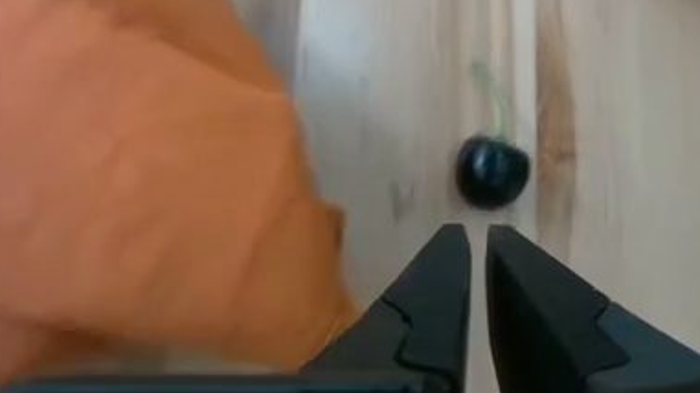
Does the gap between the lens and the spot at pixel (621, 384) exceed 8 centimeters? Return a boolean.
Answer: False
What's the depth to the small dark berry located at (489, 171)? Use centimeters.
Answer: 19 centimeters
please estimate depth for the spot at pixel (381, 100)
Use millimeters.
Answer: 207 millimeters
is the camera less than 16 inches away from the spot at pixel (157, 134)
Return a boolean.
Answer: True
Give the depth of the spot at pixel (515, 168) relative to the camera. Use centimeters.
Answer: 19 centimeters
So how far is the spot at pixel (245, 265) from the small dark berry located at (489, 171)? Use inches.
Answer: 3 inches
